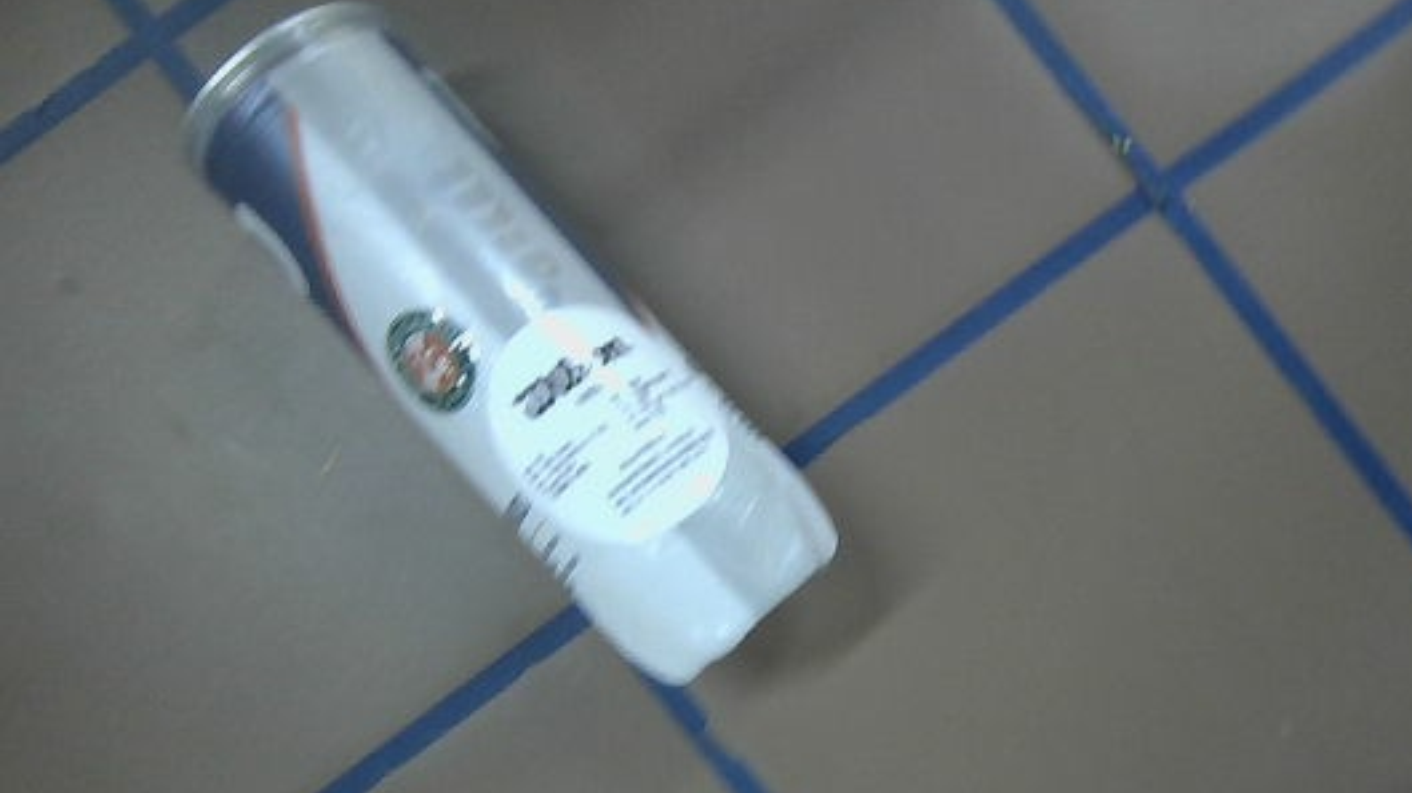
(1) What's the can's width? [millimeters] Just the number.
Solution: 67
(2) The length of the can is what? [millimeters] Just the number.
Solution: 211
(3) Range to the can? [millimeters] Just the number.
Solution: 339
